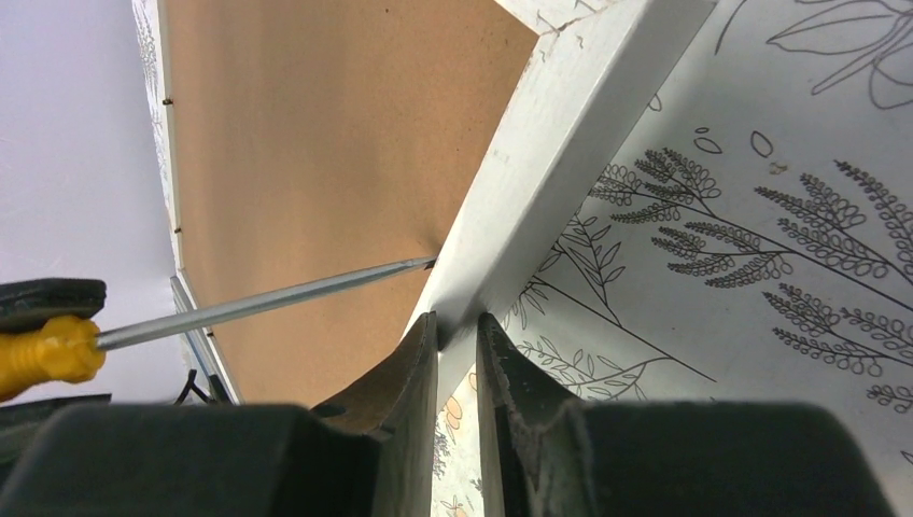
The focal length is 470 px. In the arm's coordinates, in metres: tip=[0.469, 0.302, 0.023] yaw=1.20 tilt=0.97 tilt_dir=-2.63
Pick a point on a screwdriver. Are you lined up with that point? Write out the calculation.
Screwdriver: pixel (48, 354)
Spot straight below the gripper: (499, 305)
Offset right in the picture ≈ -0.030 m
Offset up in the picture ≈ 0.012 m, after correcting for the viewing angle (in raw pixels, the point is below the landing spot)
Picture right, in the arm's axes = (cos(yaw), sin(yaw)) = (cos(1.20), sin(1.20)) = (0.362, 0.932)
Picture up, in the arm's axes = (-sin(yaw), cos(yaw)) = (-0.932, 0.362)
Move = offset right × picture right + offset up × picture up = -0.030 × (0.362, 0.932) + 0.012 × (-0.932, 0.362) = (-0.022, -0.024) m
Goal = tip + move = (0.469, 0.302) + (-0.022, -0.024) = (0.447, 0.278) m
Distance to move = √((-0.022)² + (-0.024)²) = 0.033 m
Lined up (within 0.02 m)? 0.033 ≥ 0.02, so no
